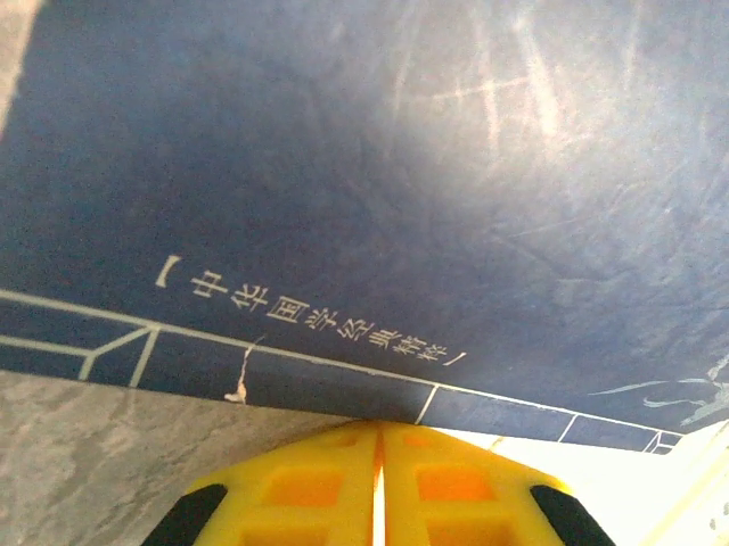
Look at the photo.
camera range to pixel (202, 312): 6.3 cm
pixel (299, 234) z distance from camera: 6.2 cm
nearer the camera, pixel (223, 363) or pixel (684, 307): Pixel (223, 363)
